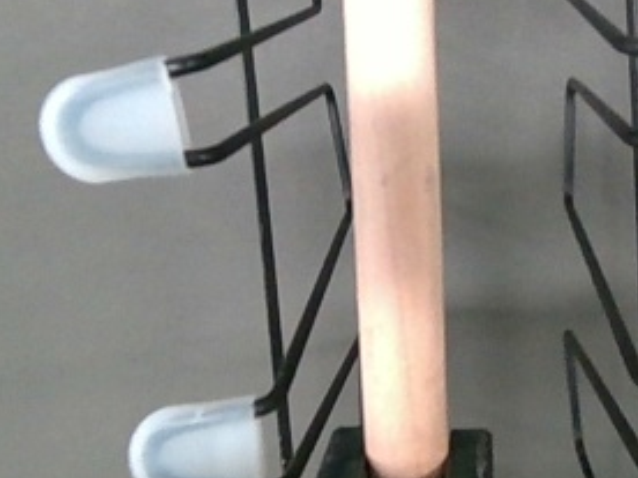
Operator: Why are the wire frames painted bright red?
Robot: The wire frames aren't red; they're black.
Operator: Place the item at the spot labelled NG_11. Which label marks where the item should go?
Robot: NG_11
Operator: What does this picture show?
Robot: It shows a light wooden rod standing between black wire frames, some with translucent caps on their ends, against a grey background.
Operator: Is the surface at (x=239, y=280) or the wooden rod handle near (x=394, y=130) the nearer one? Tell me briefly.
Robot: Going with the wooden rod handle near (x=394, y=130).
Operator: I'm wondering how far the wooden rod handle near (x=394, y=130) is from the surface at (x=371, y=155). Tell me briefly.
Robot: Looks like 0.5 centimetres.
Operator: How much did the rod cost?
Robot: I can't tell its price from the photo.
